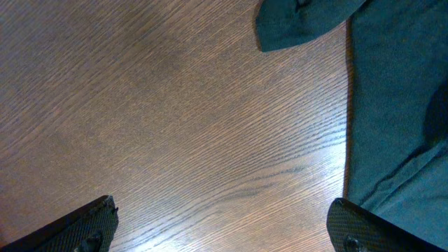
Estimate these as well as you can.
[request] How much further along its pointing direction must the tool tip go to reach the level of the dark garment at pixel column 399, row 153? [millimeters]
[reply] 106 mm.
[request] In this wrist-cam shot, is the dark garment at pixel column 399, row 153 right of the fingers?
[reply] Yes.
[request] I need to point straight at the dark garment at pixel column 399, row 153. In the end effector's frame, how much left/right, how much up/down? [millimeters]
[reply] 162 mm to the right, 38 mm down.
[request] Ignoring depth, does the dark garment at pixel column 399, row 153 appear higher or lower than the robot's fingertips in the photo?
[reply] Higher.
